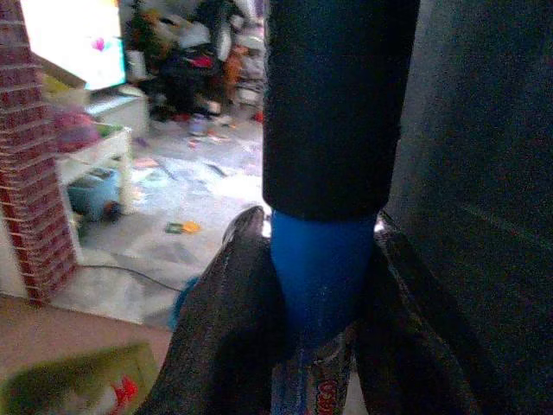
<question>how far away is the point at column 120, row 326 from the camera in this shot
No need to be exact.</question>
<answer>About 107 centimeters</answer>
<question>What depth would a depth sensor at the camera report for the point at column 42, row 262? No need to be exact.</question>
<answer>About 105 centimeters</answer>
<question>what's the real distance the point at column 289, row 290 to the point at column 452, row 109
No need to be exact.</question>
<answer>About 68 centimeters</answer>
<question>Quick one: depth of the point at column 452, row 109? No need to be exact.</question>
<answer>About 64 centimeters</answer>
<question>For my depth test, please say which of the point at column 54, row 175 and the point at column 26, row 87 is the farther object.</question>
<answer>The point at column 54, row 175</answer>
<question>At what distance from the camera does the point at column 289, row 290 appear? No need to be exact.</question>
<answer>About 7 centimeters</answer>
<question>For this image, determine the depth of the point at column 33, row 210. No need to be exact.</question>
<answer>About 98 centimeters</answer>
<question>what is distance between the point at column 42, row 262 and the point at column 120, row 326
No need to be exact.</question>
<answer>About 30 centimeters</answer>
